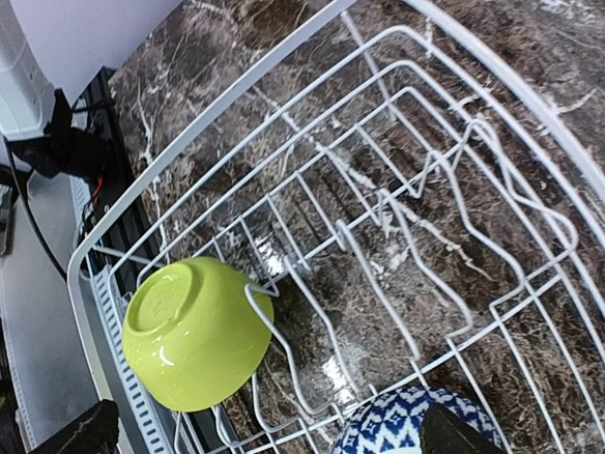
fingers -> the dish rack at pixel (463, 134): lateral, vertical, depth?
Right 144 mm / up 66 mm / forward 181 mm.
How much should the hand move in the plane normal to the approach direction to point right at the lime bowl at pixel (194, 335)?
Left 43 mm / down 40 mm.
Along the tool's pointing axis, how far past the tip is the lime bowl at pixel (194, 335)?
~91 mm.
